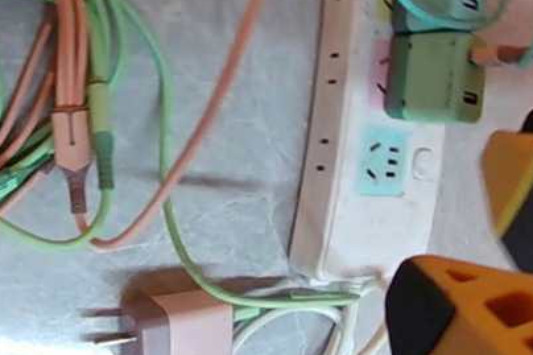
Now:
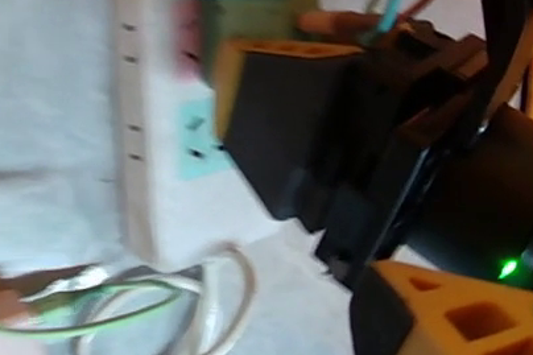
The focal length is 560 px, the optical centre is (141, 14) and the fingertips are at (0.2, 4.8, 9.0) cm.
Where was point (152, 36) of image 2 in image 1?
[354, 61]
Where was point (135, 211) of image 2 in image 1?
[308, 218]
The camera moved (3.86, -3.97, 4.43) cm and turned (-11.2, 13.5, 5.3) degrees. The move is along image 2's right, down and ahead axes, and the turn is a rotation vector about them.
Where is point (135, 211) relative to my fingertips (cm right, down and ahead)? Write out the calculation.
Match in image 1: (308, 218)
Lens distortion: too large to triangulate
Depth by eye ≈ 23.4 cm
Right of the camera ≈ -0.3 cm
Down from the camera ≈ 8.6 cm
From the fingertips = (right, down, depth) − fingertips = (-0.3, 8.6, 23.4) − (0.2, 4.8, 9.0) = (-0.5, 3.8, 14.4) cm
If I closed now, would that point be between the fingertips? no
